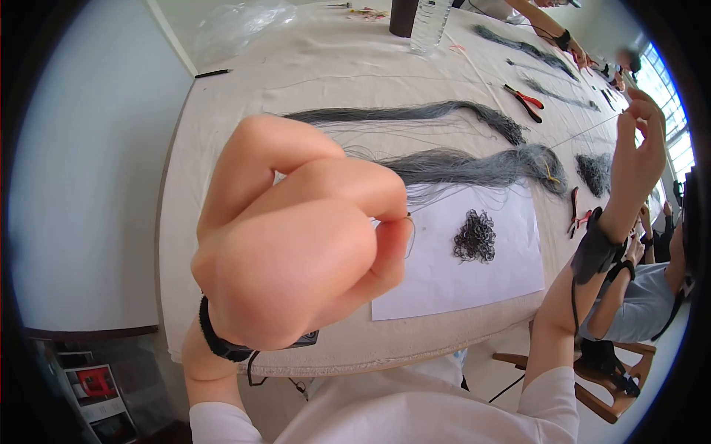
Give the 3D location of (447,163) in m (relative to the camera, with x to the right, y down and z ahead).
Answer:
(0.140, -0.091, 0.315)

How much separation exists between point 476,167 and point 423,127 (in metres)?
0.108

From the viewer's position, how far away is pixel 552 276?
0.277 m

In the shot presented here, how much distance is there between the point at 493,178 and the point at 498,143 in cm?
8.5

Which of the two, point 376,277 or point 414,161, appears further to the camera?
point 414,161

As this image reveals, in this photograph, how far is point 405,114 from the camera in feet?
1.116

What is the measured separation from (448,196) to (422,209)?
48mm

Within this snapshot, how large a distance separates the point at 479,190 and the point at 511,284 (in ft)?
0.508

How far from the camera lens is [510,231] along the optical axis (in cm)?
29.6

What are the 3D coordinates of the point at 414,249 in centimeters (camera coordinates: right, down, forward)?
(7.9, 3.4, 29.0)

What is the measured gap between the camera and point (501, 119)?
0.344 m

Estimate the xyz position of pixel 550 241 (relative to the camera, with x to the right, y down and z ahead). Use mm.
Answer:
(352, 34, 292)

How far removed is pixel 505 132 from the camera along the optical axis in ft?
1.102

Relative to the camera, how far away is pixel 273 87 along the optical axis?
358 millimetres

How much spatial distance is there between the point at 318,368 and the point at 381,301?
12.6 cm

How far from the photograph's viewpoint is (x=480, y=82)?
14.77 inches

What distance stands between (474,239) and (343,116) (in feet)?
0.905

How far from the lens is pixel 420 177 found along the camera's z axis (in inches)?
12.11

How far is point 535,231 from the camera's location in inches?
11.66
